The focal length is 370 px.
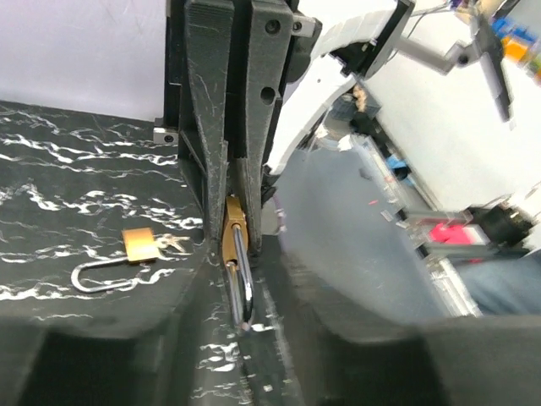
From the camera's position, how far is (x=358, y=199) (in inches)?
36.63

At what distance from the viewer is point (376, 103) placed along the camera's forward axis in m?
2.961

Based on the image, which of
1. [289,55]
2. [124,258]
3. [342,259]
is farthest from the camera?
[342,259]

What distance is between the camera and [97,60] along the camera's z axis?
0.680 m

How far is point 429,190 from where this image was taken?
2.623 meters

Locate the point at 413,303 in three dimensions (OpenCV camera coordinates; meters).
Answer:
(0.296, 0.208, 0.770)

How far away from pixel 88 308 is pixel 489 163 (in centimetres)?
242.9

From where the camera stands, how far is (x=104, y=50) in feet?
2.197

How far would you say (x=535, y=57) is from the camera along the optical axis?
7.506 ft

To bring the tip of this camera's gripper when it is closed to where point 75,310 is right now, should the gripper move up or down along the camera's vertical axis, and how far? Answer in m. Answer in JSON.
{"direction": "down", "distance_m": 0.126}

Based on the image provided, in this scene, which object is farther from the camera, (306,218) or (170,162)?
(306,218)

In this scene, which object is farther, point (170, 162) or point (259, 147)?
point (170, 162)

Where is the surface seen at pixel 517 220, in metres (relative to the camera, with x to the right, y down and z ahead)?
(0.648, 0.046, 0.986)

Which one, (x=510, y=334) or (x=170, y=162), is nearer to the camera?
(x=510, y=334)

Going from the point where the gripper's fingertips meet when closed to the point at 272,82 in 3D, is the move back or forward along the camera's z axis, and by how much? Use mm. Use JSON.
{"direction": "forward", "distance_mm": 42}

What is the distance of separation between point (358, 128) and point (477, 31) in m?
2.158

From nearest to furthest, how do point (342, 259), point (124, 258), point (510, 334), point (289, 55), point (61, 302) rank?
point (510, 334) → point (289, 55) → point (61, 302) → point (124, 258) → point (342, 259)

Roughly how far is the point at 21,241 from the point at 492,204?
113.4cm

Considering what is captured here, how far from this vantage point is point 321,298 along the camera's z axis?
0.303 feet

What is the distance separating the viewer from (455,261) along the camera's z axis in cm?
94.9

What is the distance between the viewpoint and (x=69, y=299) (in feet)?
1.575

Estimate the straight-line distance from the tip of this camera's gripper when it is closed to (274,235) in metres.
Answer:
0.577

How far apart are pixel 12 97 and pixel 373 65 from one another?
648 millimetres

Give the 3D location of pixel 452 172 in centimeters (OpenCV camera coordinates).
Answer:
(120.4, -19.8, 248.1)

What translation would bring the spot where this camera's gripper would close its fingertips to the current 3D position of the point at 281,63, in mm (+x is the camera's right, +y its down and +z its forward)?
(16, -91, 41)

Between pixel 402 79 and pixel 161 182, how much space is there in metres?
2.625

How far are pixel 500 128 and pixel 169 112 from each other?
2501 millimetres
